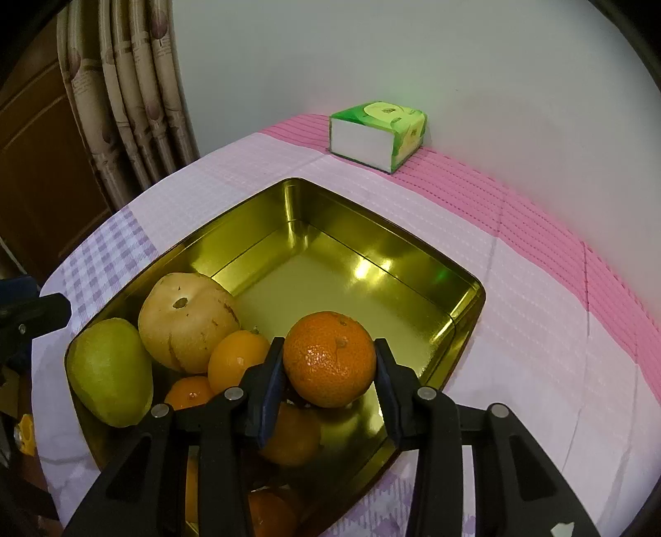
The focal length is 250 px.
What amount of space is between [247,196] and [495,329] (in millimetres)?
274

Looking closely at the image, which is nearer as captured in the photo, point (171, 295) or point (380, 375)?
point (380, 375)

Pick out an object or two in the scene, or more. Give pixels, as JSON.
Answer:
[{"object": "gold tray", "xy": [467, 314]}]

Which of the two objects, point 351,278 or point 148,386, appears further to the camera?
point 351,278

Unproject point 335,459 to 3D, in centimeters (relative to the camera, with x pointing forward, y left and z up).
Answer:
(12.1, -0.4, -10.4)

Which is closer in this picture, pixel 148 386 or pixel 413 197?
pixel 148 386

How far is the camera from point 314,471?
116 millimetres

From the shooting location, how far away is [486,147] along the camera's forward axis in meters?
0.285

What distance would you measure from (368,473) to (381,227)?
5.92 inches

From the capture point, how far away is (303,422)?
0.110 meters

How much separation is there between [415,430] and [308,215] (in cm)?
19.1

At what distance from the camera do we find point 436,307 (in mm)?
178

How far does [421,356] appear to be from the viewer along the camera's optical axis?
15.9 cm

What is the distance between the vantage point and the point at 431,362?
15.6cm

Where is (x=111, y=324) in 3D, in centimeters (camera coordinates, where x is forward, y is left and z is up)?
(10.6, 12.6, -2.6)

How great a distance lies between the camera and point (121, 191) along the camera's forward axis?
2.304 ft

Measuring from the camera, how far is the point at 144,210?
0.253 metres

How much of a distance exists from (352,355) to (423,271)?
9.9cm
